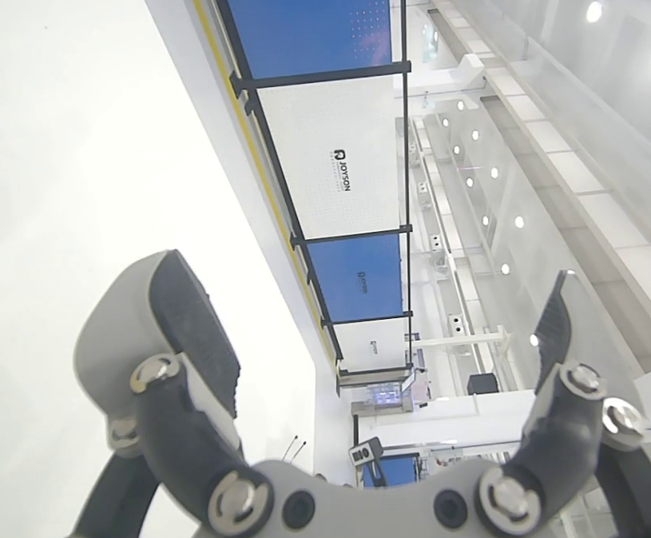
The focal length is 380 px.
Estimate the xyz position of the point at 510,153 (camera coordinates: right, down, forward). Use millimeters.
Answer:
(3018, -1883, 5474)

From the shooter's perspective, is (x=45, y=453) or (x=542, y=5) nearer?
(x=45, y=453)

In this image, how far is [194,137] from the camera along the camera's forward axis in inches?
18.11

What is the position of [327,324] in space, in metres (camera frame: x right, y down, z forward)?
(0.038, 0.551, 3.670)

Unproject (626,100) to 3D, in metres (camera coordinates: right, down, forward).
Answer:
(3.480, -1.961, 3.648)

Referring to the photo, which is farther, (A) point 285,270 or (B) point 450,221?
(B) point 450,221

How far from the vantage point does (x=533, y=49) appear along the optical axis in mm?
5148

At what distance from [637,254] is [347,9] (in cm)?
363.3

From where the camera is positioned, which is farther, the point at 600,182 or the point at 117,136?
the point at 600,182

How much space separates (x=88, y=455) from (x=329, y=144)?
2262mm

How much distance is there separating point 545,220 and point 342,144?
3.847m

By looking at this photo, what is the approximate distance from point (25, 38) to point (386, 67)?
86.68 inches

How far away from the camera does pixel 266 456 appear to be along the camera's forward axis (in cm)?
62.5

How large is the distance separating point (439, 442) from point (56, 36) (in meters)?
4.239

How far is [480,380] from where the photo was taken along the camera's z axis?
4299 millimetres

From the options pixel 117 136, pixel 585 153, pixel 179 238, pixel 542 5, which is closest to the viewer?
pixel 117 136

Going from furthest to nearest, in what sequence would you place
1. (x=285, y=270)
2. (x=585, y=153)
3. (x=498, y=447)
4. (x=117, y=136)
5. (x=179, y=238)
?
(x=585, y=153) > (x=498, y=447) > (x=285, y=270) > (x=179, y=238) > (x=117, y=136)

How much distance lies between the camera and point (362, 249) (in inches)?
115.96

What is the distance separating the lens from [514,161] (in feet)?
17.539

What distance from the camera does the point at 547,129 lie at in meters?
4.744

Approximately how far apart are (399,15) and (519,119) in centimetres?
408.8

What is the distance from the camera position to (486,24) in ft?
20.843

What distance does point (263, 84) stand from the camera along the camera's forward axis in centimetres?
212.0
